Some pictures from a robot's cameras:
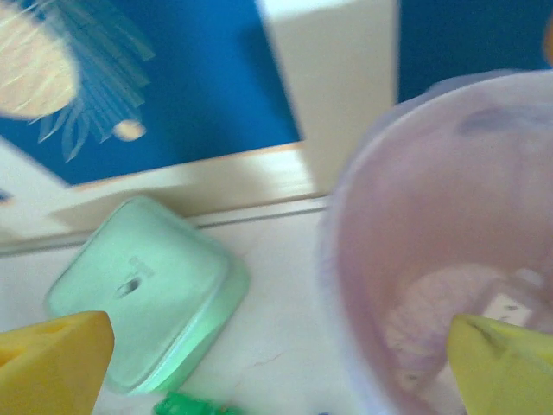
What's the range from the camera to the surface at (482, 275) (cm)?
It's roughly 44.0 centimeters from the lens.
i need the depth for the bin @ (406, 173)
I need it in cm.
Depth: 28.8 centimeters.
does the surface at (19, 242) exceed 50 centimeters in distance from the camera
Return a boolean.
true
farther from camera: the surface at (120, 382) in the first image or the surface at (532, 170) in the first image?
Looks like the surface at (120, 382) in the first image.
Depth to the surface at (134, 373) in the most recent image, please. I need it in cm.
42.1 centimeters or so.
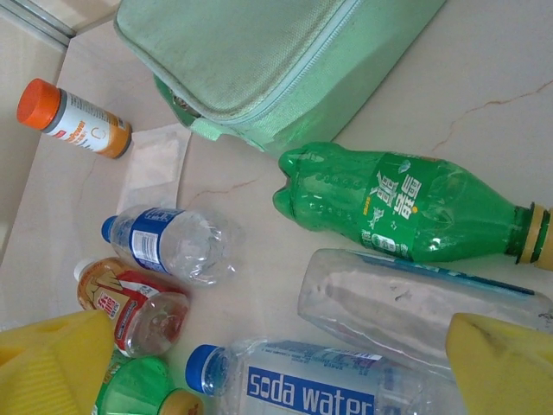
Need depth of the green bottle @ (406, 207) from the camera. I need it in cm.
17.3 centimeters or so.
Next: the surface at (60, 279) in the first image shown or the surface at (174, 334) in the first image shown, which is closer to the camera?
The surface at (174, 334) in the first image shown sits closer.
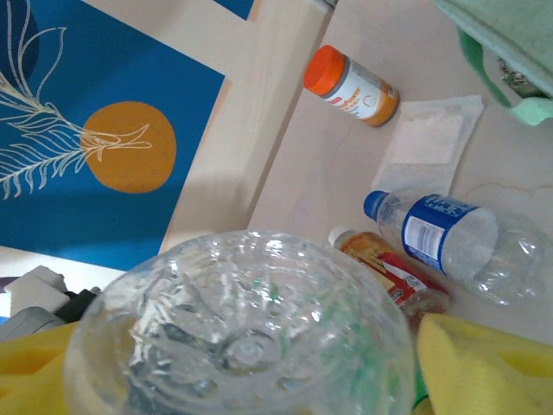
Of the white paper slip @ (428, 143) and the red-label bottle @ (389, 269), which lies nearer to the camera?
The red-label bottle is the nearer one.
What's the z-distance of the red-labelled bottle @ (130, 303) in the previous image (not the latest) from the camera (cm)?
Depth: 27.0 centimeters.
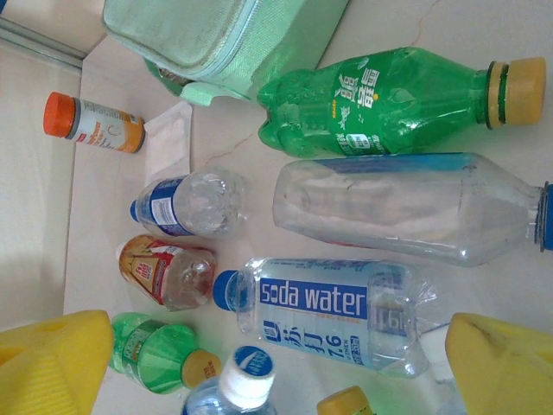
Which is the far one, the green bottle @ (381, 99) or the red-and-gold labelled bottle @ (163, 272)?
That would be the red-and-gold labelled bottle.
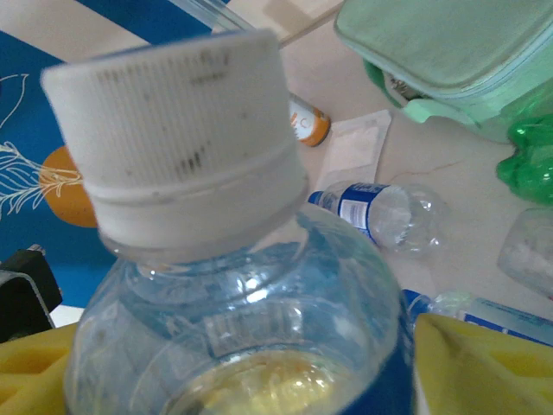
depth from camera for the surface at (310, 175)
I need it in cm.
48.5 centimeters, roughly.
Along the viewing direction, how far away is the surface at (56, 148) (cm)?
About 58.2 centimeters.
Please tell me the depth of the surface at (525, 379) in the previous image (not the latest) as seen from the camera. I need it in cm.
Looks like 6.6 centimeters.
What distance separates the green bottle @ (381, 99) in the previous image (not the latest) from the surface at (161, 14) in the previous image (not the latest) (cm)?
21.5 centimeters
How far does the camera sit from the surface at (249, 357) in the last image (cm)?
Maybe 6.6 centimeters.
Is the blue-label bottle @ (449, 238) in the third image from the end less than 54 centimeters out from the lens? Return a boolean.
true
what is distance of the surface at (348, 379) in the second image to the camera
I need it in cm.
I'd say 17.2 centimeters.
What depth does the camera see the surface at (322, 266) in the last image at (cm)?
Its depth is about 7.5 centimeters.
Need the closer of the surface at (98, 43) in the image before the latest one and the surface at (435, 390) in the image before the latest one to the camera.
the surface at (435, 390) in the image before the latest one
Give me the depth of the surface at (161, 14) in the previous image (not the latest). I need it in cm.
It's about 28.3 centimeters away.
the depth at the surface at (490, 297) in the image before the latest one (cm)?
Roughly 18.1 centimeters.
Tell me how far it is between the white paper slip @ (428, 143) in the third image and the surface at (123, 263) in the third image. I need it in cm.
Around 54.8 centimeters.
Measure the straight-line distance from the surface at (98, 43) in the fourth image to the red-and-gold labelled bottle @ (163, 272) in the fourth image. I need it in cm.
~59.2 centimeters
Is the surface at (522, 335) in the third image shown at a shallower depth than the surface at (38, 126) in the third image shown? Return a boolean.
true
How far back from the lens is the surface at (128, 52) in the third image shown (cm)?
Its depth is about 55.3 centimeters.
